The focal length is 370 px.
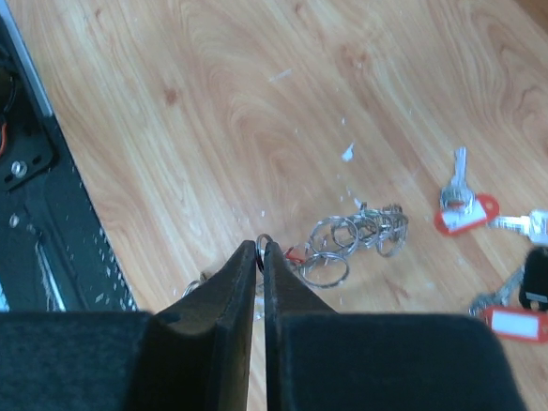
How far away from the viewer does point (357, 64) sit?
31.0cm

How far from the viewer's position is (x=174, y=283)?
1.046 ft

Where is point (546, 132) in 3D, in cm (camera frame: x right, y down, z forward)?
(20.7, -5.5, 27.3)

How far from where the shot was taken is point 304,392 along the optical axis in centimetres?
3.0

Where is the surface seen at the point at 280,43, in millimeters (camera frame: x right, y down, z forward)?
(6, -146, 327)

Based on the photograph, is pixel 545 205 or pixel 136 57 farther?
pixel 136 57

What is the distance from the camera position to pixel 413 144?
0.29 meters

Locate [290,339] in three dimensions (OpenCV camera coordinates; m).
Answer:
(0.001, 0.012, 0.032)

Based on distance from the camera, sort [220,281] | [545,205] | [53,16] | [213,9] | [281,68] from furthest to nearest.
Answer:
[53,16] → [213,9] → [281,68] → [545,205] → [220,281]

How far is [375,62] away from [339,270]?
6.98 inches

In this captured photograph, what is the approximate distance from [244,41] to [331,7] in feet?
0.27

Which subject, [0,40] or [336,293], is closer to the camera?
[336,293]

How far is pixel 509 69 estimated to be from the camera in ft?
0.93

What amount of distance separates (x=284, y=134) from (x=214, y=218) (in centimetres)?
9.5

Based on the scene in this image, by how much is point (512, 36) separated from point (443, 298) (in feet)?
0.71

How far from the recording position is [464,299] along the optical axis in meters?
0.27

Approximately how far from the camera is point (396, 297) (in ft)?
0.92

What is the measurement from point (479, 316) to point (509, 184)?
0.10 metres

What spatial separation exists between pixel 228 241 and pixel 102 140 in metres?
0.16

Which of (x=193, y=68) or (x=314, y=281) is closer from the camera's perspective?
(x=314, y=281)

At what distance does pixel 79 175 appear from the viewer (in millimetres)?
353

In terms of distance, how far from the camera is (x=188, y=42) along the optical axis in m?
0.35

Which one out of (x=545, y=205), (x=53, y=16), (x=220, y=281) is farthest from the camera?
(x=53, y=16)
